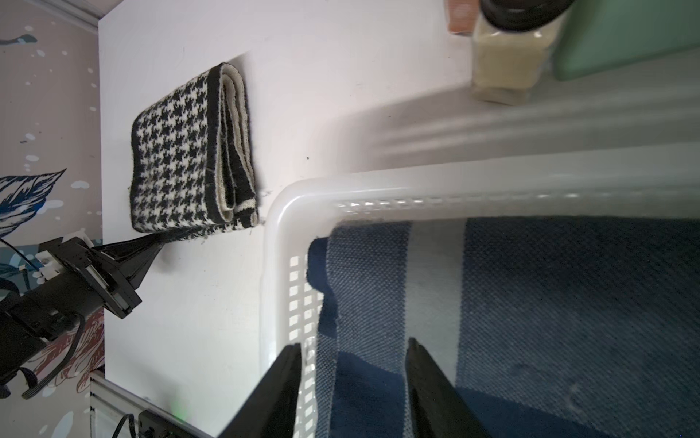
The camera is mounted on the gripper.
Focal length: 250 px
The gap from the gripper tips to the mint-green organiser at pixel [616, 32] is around 216 mm.
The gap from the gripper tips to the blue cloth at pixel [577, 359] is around 116 mm.
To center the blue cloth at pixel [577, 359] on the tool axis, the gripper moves 112 mm to the right and 25 mm down.
